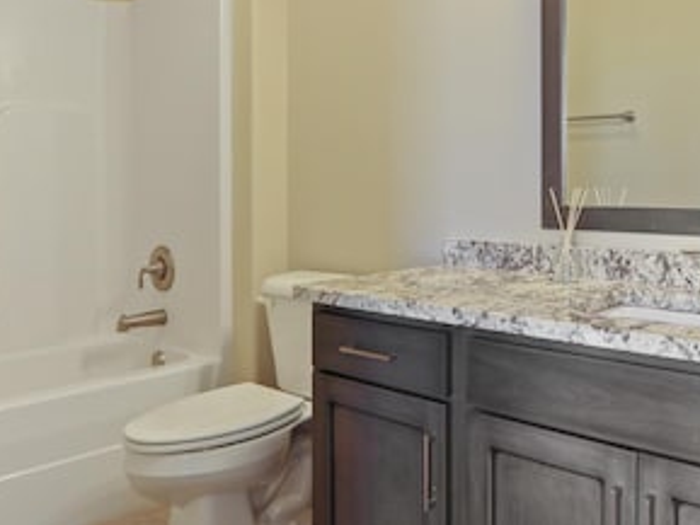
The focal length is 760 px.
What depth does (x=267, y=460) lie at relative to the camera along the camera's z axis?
227 cm

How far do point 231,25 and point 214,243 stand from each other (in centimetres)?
80

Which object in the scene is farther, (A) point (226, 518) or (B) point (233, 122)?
(B) point (233, 122)

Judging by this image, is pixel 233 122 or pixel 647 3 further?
pixel 233 122

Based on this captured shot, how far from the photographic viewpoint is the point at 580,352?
136cm

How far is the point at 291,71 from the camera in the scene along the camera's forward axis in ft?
9.14

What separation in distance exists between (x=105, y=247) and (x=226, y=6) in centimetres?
120

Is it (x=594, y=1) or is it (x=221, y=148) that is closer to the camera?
(x=594, y=1)

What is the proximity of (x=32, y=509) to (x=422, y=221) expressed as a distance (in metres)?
1.45

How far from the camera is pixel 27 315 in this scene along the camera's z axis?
10.6ft

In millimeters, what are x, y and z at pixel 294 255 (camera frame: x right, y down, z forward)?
(-192, -36, 2858)

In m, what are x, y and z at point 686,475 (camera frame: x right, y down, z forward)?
(0.55, 0.35, 1.23)

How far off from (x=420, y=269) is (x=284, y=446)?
65 cm

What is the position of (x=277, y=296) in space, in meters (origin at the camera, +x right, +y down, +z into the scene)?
(-0.23, 0.10, 2.59)

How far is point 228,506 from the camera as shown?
7.61ft

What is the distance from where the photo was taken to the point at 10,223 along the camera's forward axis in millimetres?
3148

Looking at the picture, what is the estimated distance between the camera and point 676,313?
159 cm

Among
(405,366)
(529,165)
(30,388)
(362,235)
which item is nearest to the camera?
(405,366)

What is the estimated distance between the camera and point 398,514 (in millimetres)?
1731

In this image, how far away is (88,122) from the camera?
130 inches

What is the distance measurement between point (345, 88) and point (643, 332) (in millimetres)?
1585

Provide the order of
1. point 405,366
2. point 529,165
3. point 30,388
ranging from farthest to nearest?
1. point 30,388
2. point 529,165
3. point 405,366

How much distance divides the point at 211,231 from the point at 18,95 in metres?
0.98
